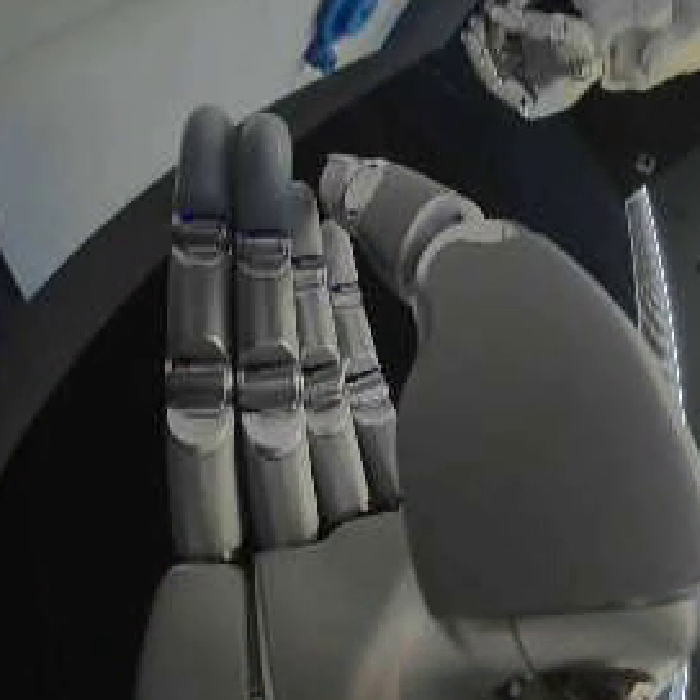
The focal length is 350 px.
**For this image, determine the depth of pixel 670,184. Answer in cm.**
189.3

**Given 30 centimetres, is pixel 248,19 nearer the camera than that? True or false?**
true

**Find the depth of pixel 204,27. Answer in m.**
0.136

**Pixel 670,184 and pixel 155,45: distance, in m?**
3.399

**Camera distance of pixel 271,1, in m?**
0.158

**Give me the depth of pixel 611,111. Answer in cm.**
208.1

